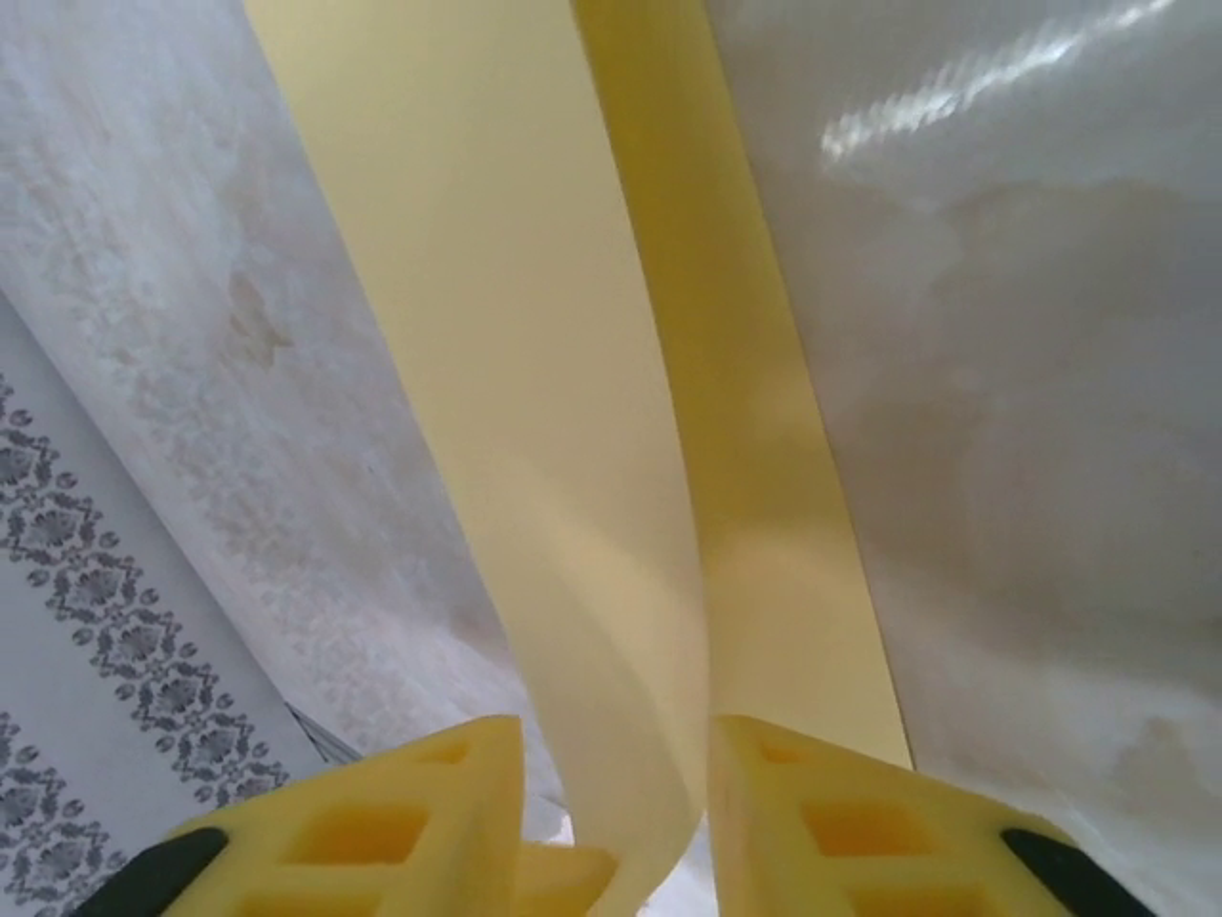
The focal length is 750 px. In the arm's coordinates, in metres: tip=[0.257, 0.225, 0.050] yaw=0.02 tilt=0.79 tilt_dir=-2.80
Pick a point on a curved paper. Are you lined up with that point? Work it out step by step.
Curved paper: pixel (447, 115)
Where the gripper would land, going straight down: (789, 581)
Error right in the image ≈ -0.069 m
Error up in the image ≈ 0.056 m
Image right, in the arm's axes = (cos(yaw), sin(yaw)) = (cos(0.02), sin(0.02)) = (1.000, 0.020)
Image up, in the arm's axes = (-sin(yaw), cos(yaw)) = (-0.020, 1.000)
Move = error right × image right + error up × image up = -0.069 × (1.000, 0.020) + 0.056 × (-0.020, 1.000) = (-0.070, 0.055) m
New position = tip + move = (0.257, 0.225) + (-0.070, 0.055) = (0.187, 0.280) m
Distance to move = √((-0.070)² + 0.055²) = 0.089 m
Lined up (within 0.02 m)? 0.089 ≥ 0.02, so no
